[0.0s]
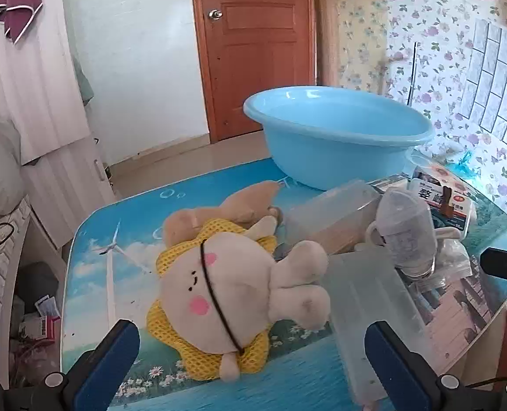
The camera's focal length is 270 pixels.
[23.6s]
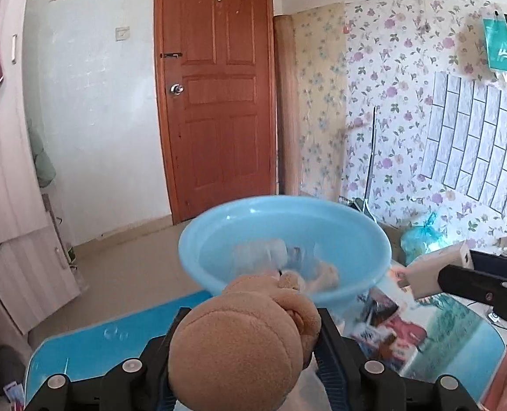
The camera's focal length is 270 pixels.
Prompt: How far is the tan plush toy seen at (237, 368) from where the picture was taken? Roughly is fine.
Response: Its depth is about 60 mm.

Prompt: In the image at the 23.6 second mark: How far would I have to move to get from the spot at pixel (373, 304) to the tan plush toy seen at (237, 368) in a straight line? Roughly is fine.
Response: The distance is about 266 mm.

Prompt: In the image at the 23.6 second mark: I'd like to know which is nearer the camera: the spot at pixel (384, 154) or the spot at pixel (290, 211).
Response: That would be the spot at pixel (290, 211).

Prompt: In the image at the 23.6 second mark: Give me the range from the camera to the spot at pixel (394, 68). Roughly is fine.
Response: 1180 mm or so.

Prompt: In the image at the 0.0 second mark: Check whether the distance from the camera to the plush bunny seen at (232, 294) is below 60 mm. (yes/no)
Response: no

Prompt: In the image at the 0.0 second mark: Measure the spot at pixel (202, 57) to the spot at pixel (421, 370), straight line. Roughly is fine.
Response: Looks like 1690 mm.

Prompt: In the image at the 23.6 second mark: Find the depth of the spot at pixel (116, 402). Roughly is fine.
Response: It's about 49 mm away.

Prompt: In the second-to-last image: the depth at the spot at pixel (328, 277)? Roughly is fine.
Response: Close to 177 mm.

